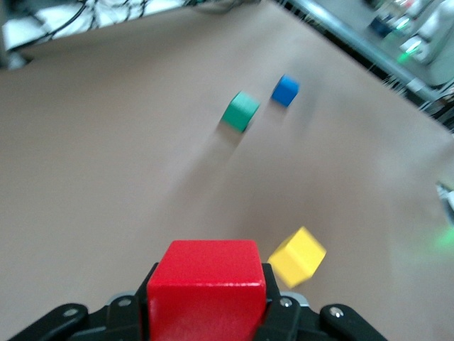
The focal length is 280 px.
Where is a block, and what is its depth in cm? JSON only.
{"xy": [207, 287], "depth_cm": 10.5}
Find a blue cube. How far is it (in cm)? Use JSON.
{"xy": [286, 90], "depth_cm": 67.3}
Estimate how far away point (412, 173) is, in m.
0.80
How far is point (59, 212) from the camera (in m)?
0.31
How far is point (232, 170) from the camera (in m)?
0.47
